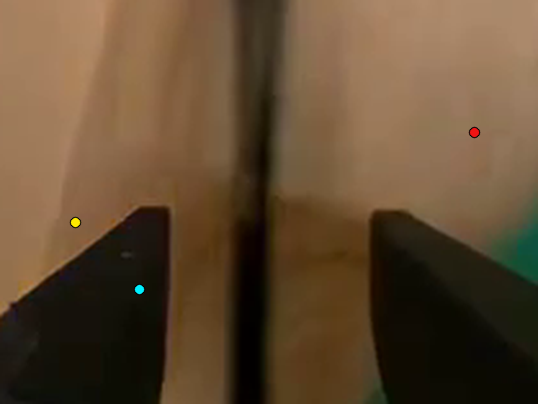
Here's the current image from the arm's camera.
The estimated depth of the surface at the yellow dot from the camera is 12 centimetres.
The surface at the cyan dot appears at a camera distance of 9 centimetres.
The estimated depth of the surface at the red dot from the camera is 11 centimetres.
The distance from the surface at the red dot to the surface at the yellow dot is 6 centimetres.
